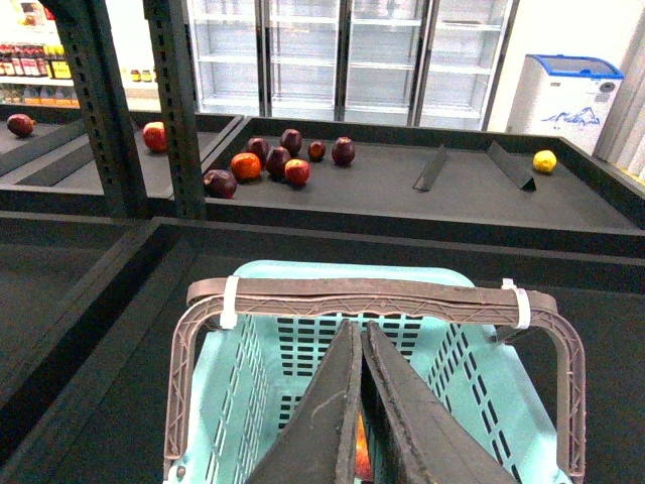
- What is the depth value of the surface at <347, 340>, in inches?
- Approx. 3.5 inches
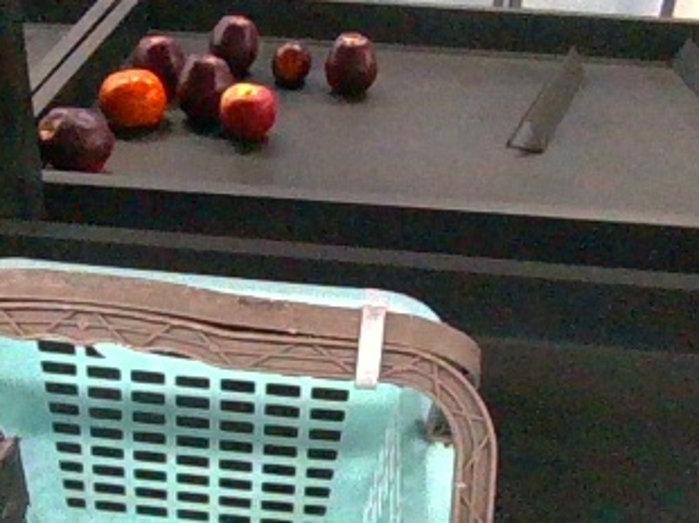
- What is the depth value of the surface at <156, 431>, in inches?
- Approx. 21.7 inches
